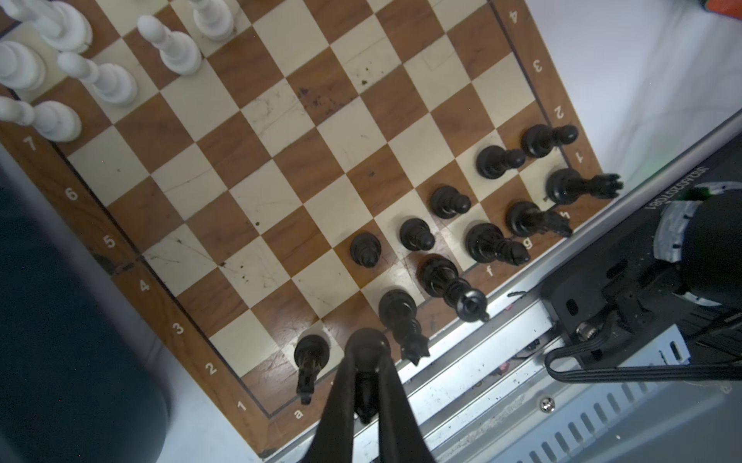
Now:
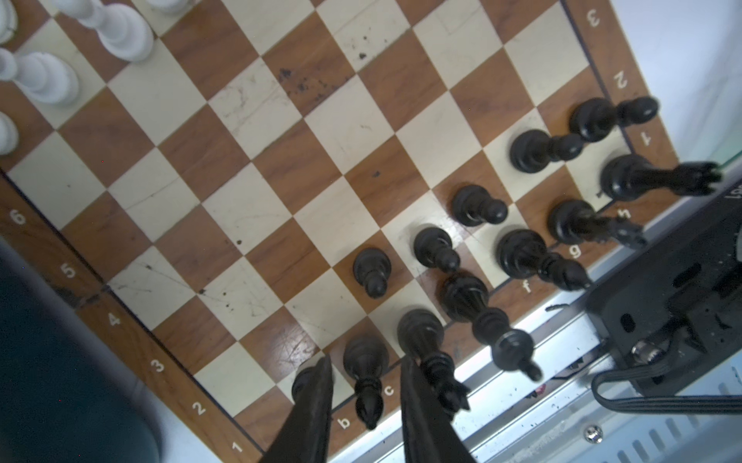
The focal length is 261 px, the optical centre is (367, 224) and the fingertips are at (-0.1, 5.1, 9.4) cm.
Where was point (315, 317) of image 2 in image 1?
[317, 290]
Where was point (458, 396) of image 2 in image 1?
[421, 346]
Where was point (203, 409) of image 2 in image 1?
[215, 369]
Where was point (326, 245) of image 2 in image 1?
[329, 229]
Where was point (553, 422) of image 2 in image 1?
[514, 395]
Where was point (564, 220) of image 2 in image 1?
[516, 217]
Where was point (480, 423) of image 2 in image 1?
[453, 395]
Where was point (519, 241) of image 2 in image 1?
[482, 231]
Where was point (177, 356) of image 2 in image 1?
[195, 320]
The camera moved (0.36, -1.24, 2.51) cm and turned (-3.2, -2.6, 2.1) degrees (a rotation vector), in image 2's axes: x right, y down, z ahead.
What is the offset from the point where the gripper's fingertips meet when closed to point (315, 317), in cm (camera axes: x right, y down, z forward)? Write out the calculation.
In image 1: (317, 290)
Lens distortion: small
Corrected for the turn = (317, 290) rotated by (3.2, 2.6, -2.1) degrees = (332, 276)
Disparity in y = 276 − 317 = -41 px
Pixels from centre = 276 − 224 = 52 px
Depth = (focal length × move down − pixels from centre × move ahead) / disparity = (261 × (-1.24) − 52 × 2.51) / (-41) = (-323.64 − 130.52) / (-41) = -454.16 / (-41) = 11.1 cm
Right of the camera ≈ -2.2 cm
Down from the camera ≈ 3.7 cm
From the fingertips = (right, down, depth) − fingertips = (-2.2, 3.7, 11.1) − (-0.1, 5.1, 9.4) = (-2.1, -1.4, 1.7) cm
Between the fingers? no
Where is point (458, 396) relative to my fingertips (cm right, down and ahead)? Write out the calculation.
In image 1: (421, 346)
Lens distortion: small
Corrected for the turn = (421, 346) rotated by (3.2, 2.6, -2.1) degrees = (436, 328)
Disparity in y = 328 − 396 = -68 px
Pixels from centre = 328 − 224 = 104 px
Depth = (focal length × move down − pixels from centre × move ahead) / disparity = (261 × (-1.24) − 104 × 2.51) / (-68) = (-323.64 − 261.04) / (-68) = -584.68 / (-68) = 8.6 cm
Right of the camera ≈ 3.0 cm
Down from the camera ≈ 5.3 cm
From the fingertips = (right, down, depth) − fingertips = (3.0, 5.3, 8.6) − (-0.1, 5.1, 9.4) = (3.1, 0.2, -0.8) cm
Between the fingers? maybe
